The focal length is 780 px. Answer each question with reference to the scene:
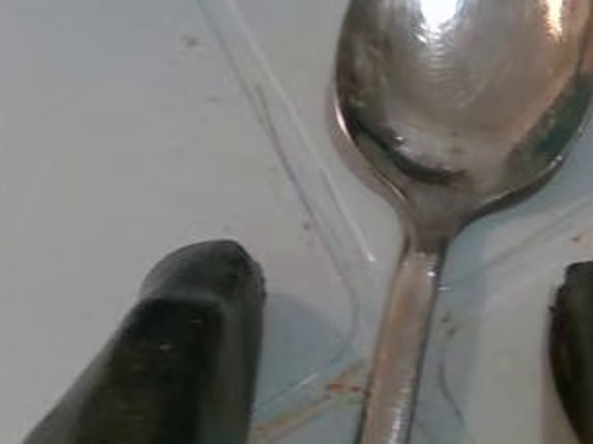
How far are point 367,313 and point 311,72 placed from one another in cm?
5.0

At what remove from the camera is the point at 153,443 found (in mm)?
62

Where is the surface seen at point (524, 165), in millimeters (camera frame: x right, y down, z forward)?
(34, -8, 115)

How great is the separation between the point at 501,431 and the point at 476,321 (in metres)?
0.015

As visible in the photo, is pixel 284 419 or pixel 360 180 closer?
pixel 284 419

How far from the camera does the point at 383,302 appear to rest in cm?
10.7

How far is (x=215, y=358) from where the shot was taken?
73 millimetres

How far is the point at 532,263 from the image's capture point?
0.110 metres

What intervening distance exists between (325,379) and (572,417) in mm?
31

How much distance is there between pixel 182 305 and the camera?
7.8 centimetres

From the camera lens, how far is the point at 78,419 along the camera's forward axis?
0.065 m

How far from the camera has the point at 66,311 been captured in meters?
0.113

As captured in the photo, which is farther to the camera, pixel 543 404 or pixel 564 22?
pixel 564 22

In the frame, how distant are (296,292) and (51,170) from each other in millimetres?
49

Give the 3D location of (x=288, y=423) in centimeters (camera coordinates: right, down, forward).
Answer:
(-0.1, 2.6, 9.8)

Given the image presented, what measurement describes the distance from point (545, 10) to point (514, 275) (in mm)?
43

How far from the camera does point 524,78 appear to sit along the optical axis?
11.8 cm

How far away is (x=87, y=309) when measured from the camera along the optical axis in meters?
0.113

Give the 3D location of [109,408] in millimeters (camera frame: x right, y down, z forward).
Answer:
(-16, 16, 65)
